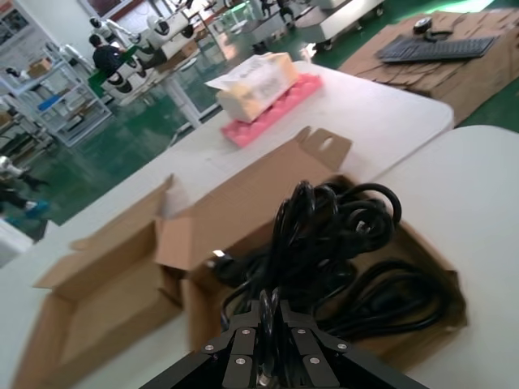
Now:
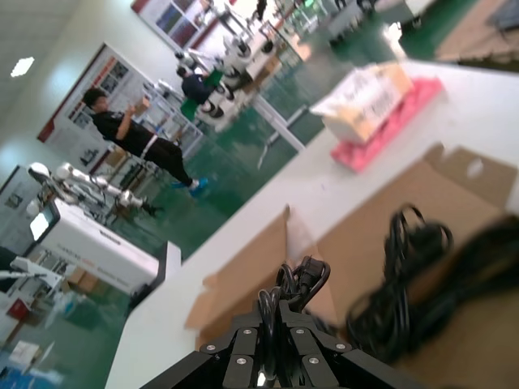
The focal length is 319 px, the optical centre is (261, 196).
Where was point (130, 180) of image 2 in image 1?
[14, 150]
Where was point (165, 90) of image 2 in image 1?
[73, 57]
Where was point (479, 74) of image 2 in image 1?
[350, 78]
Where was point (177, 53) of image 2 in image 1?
[92, 20]
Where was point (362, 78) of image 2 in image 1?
[257, 61]
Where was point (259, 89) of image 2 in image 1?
[174, 72]
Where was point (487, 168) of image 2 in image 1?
[334, 143]
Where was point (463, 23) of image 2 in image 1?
[360, 52]
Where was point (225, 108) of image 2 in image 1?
[134, 83]
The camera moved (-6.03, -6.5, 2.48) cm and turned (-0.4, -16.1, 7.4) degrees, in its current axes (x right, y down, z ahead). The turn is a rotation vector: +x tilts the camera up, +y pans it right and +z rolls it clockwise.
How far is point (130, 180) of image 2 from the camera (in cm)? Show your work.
In image 1: (14, 150)
Lens distortion: small
Without the rotation = (14, 150) rotated by (0.4, 16.1, -7.4) degrees = (131, 177)
Shift in y = 177 − 180 = -3 px, too small to triangulate
Depth ≈ 694.5 cm
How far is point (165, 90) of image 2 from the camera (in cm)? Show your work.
In image 1: (73, 57)
Lens distortion: small
Without the rotation = (73, 57) rotated by (0.4, 16.1, -7.4) degrees = (165, 88)
Shift in y = 88 − 90 = -2 px, too small to triangulate
Depth ≈ 671.7 cm
